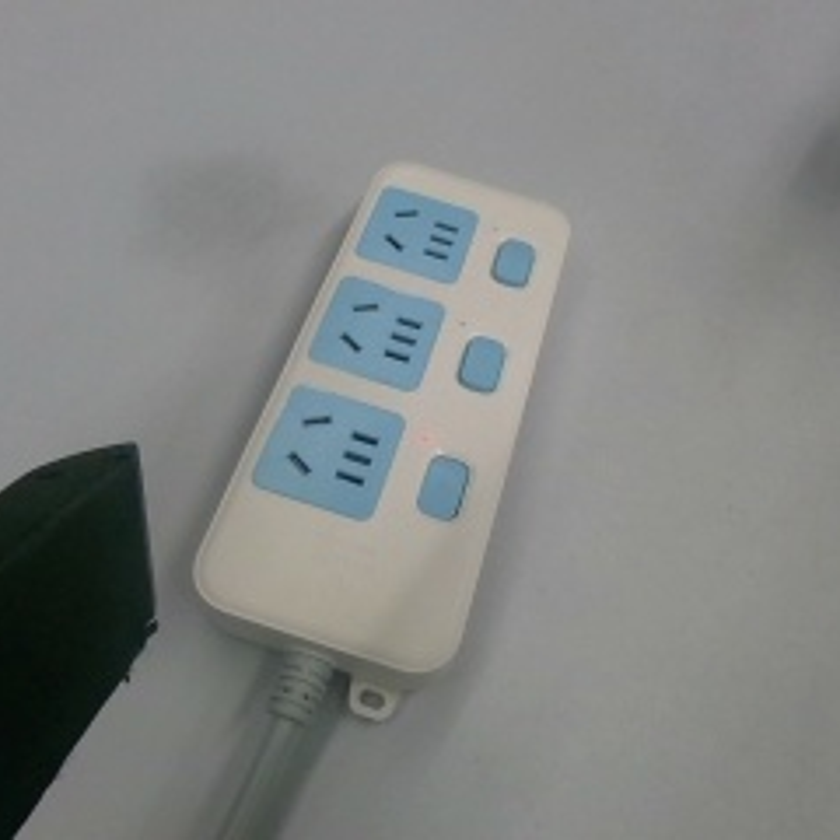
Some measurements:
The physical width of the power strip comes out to 7 cm.
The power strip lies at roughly 22 cm from the camera.
